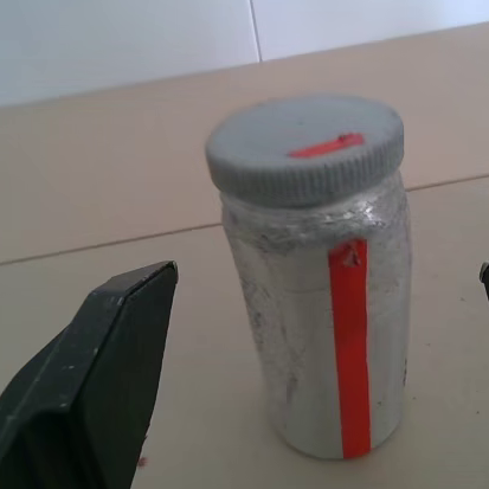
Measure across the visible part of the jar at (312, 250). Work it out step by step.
Real size ≈ 12.0 cm
Endpoints: (301, 95), (327, 458)
Size in pixels = sqrt((327 - 301)^2 + (458 - 95)^2) = 364 px
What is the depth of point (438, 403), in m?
0.174
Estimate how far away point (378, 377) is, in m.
0.147
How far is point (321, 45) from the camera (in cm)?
62.8
